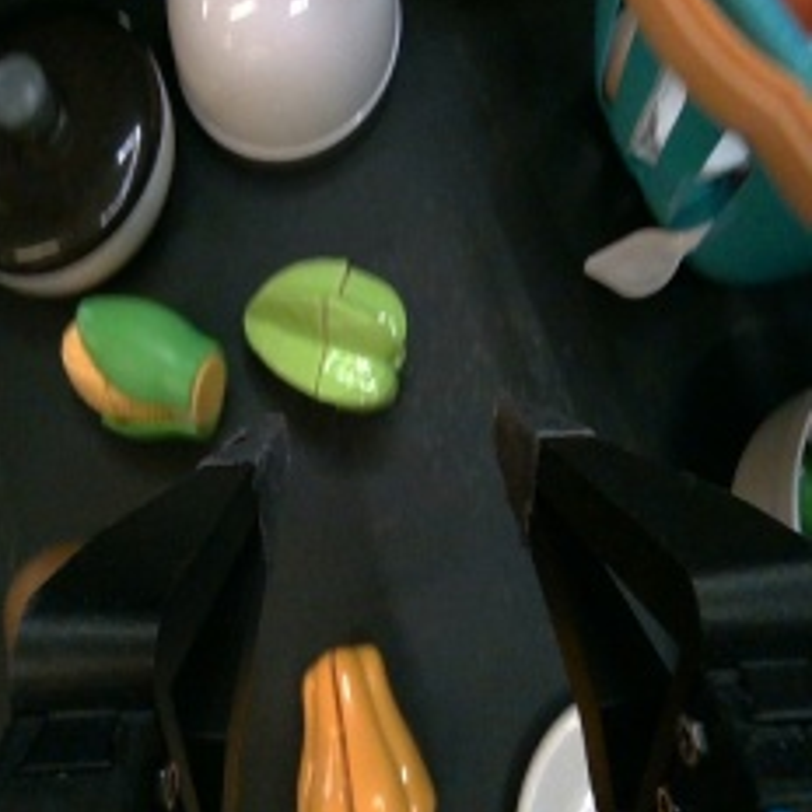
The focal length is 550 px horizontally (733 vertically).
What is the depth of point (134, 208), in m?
0.26
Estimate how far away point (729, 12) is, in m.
0.16
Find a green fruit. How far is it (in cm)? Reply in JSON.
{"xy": [337, 330], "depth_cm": 23.6}
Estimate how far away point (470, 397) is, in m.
0.26
